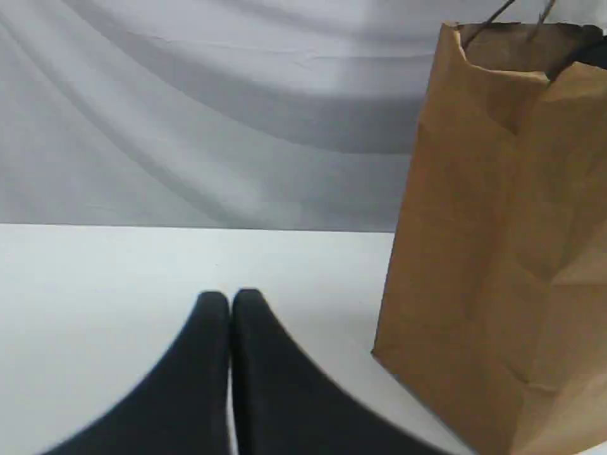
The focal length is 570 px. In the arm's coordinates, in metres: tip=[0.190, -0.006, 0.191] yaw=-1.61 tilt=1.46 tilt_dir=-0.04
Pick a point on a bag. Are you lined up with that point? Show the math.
Bag: pixel (511, 253)
Spot straight below the gripper: below the picture
Gap right in the picture ≈ 0.168 m
Gap up in the picture ≈ 0.179 m
Picture right, in the arm's axes = (cos(yaw), sin(yaw)) = (cos(-1.61), sin(-1.61)) = (-0.039, -0.999)
Picture up, in the arm's axes = (-sin(yaw), cos(yaw)) = (0.999, -0.039)
Move = gap right × picture right + gap up × picture up = 0.168 × (-0.039, -0.999) + 0.179 × (0.999, -0.039) = (0.172, -0.175) m
Target = tip + move = (0.190, -0.006) + (0.172, -0.175) = (0.362, -0.181) m
Distance to move = √(0.172² + (-0.175)²) = 0.245 m
Lined up (within 0.02 m)? 0.245 ≥ 0.02, so no
